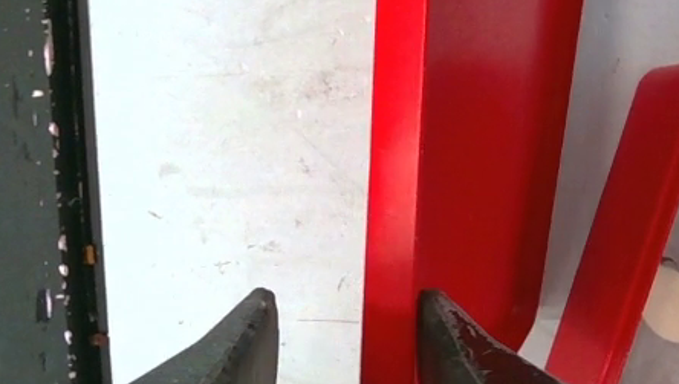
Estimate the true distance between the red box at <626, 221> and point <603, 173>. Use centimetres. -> 4.1
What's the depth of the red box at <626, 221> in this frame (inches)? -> 11.0
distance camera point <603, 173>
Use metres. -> 0.313
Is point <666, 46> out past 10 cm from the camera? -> yep
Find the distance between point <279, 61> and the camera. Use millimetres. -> 307
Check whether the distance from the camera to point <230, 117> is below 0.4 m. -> yep
